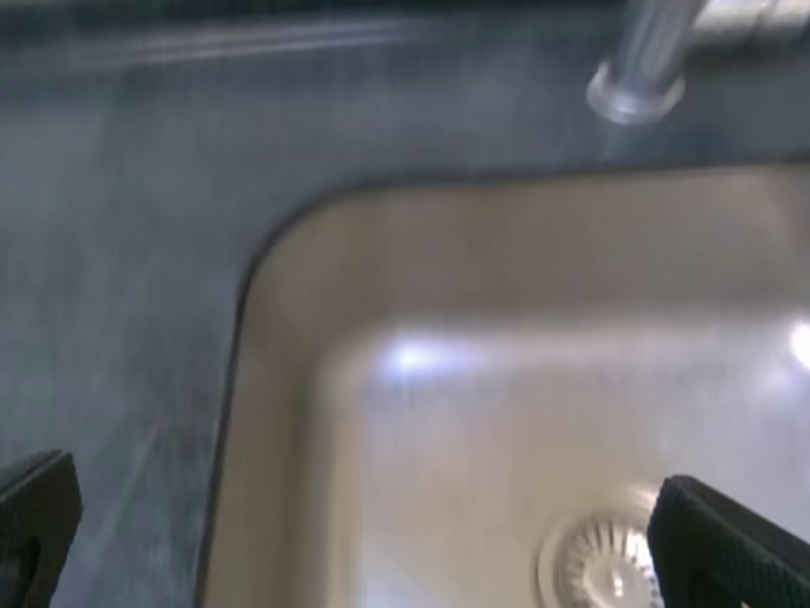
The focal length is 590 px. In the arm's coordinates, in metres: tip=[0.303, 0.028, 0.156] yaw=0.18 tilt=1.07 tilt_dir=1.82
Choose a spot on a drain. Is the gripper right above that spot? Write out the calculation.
Drain: pixel (604, 563)
Spot straight below the gripper: (408, 590)
Gap right in the picture ≈ 0.115 m
Gap up in the picture ≈ 0.033 m
Picture right, in the arm's axes = (cos(yaw), sin(yaw)) = (cos(0.18), sin(0.18)) = (0.984, 0.179)
Picture up, in the arm's axes = (-sin(yaw), cos(yaw)) = (-0.179, 0.984)
Move = gap right * picture right + gap up * picture up = 0.115 * (0.984, 0.179) + 0.033 * (-0.179, 0.984) = (0.107, 0.053) m
New position = tip + move = (0.303, 0.028) + (0.107, 0.053) = (0.410, 0.081) m
Distance to move = sqrt(0.107^2 + 0.053^2) = 0.119 m
Lined up (within 0.02 m)? 0.119 >= 0.02, so no
